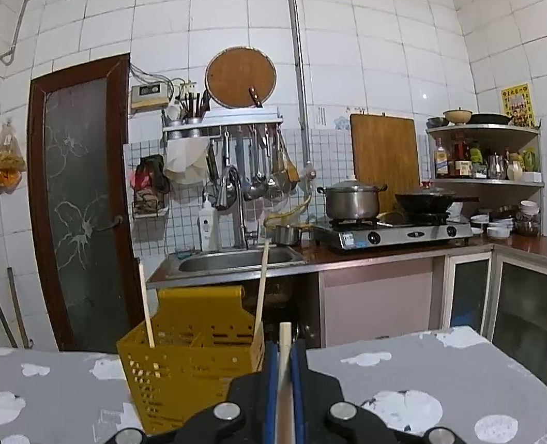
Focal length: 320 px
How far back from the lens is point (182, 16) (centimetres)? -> About 148.6 centimetres.
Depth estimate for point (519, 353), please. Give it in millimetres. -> About 1085 millimetres.
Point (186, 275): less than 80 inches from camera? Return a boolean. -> True
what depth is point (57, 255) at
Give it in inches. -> About 58.4 inches.
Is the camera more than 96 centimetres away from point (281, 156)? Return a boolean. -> True
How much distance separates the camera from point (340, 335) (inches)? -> About 46.7 inches.
